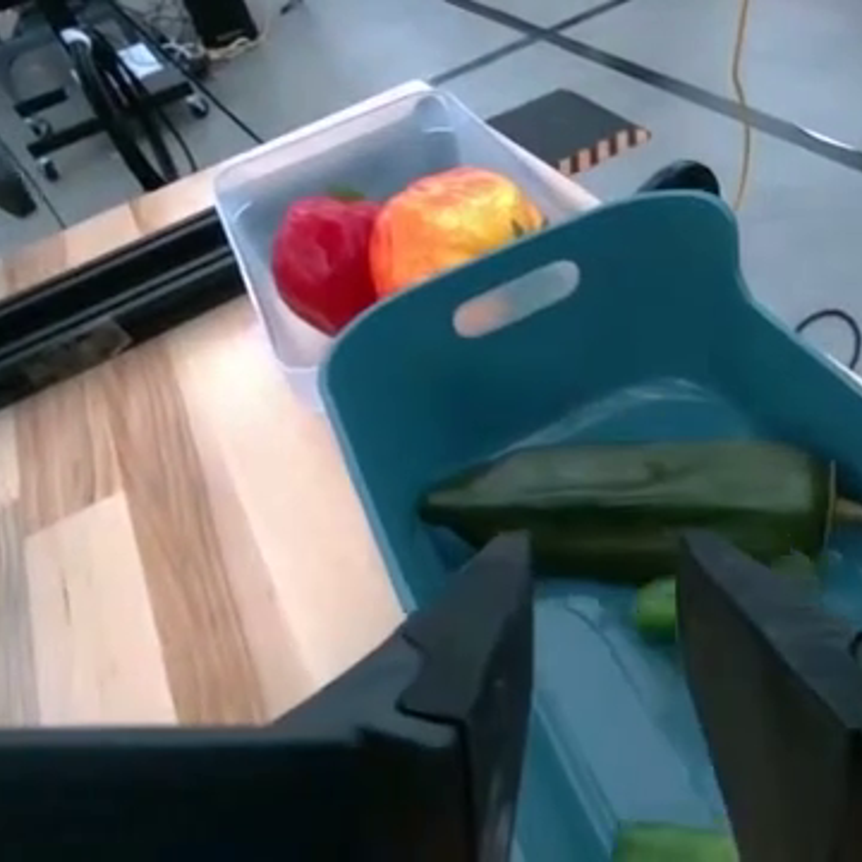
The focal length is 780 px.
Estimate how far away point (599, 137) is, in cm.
219.4
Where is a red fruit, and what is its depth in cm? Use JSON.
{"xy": [322, 274], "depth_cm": 32.2}
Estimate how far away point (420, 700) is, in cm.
6.2
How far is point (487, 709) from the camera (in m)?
0.066
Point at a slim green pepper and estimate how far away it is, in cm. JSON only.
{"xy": [604, 499], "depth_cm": 24.3}
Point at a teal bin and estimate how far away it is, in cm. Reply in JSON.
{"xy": [599, 338], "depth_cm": 29.2}
